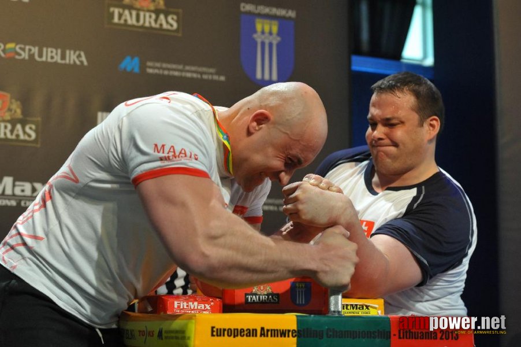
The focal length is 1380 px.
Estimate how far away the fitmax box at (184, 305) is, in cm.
298.5
